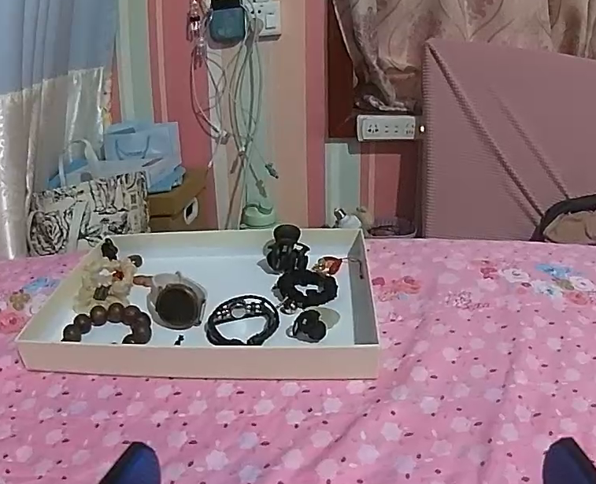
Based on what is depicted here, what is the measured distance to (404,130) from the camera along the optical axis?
3.823 ft

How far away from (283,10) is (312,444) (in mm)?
1061

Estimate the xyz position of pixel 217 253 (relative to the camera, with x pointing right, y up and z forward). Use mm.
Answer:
(-100, -14, 603)

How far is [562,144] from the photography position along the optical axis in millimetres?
1083

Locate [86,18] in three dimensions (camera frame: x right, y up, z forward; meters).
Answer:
(-0.533, 0.566, 1.039)

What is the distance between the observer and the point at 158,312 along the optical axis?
456 mm

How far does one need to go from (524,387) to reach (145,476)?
33.7 cm

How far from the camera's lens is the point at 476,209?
3.684 ft

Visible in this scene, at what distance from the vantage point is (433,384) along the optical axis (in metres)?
0.367

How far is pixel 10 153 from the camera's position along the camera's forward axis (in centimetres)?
68.2

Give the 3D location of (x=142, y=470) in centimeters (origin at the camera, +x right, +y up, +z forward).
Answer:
(-3.6, -5.0, 9.7)

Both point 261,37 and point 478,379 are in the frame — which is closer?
point 478,379

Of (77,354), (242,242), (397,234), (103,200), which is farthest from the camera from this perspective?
(397,234)

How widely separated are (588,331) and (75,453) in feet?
1.536

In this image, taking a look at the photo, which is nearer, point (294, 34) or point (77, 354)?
point (77, 354)

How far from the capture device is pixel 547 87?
1066 mm

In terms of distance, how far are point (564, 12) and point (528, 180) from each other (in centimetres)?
49.0

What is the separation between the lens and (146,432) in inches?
13.10

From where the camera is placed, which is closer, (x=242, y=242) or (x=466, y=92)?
(x=242, y=242)

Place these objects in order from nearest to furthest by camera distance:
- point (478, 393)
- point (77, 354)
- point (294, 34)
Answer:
point (478, 393) → point (77, 354) → point (294, 34)

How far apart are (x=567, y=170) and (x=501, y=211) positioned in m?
0.214

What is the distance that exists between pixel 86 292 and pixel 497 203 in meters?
0.955

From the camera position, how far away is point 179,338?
0.443 meters
